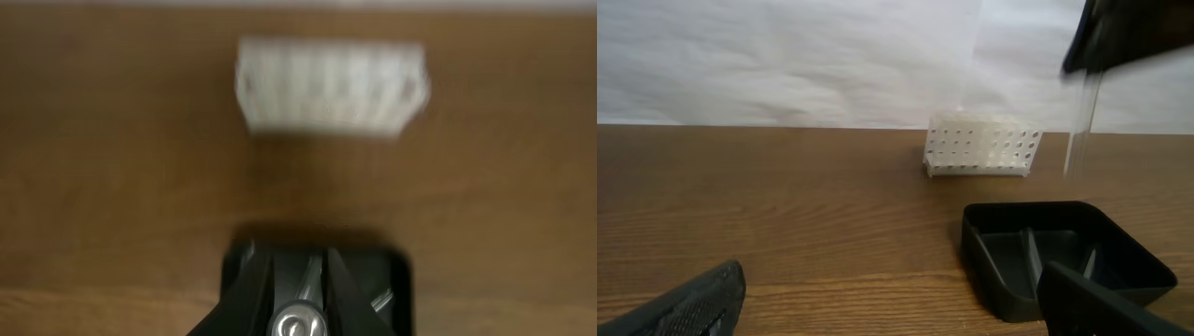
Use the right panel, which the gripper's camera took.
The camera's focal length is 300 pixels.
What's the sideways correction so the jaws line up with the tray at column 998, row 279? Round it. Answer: 10 cm right.
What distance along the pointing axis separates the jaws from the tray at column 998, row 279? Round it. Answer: ~13 cm.
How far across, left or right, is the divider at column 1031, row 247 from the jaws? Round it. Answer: 16 cm right.
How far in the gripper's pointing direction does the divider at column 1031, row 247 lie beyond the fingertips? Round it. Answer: ~21 cm.
